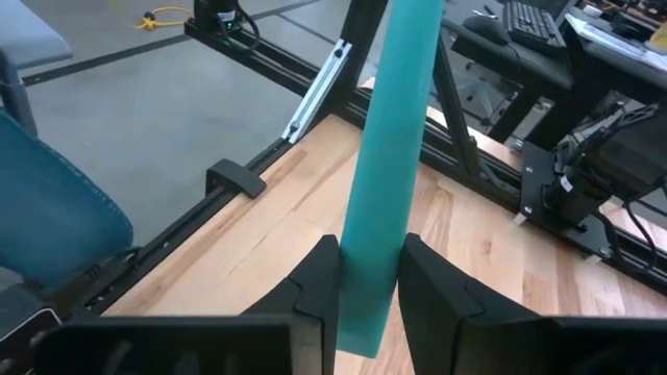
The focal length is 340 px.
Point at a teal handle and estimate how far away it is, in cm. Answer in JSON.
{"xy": [388, 163], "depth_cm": 9.7}
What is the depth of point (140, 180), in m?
1.339
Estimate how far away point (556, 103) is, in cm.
86.4
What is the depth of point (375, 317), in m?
0.101
